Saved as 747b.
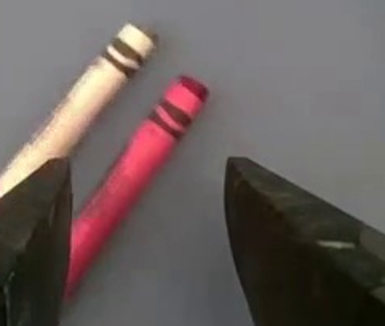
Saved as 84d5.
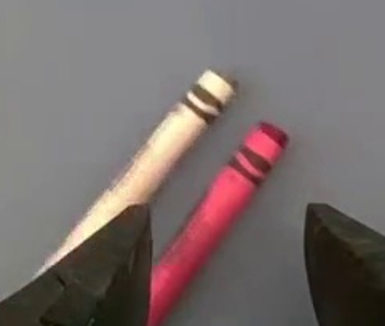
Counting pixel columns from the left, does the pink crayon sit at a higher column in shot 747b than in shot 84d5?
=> No.
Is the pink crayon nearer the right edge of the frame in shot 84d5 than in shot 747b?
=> Yes.
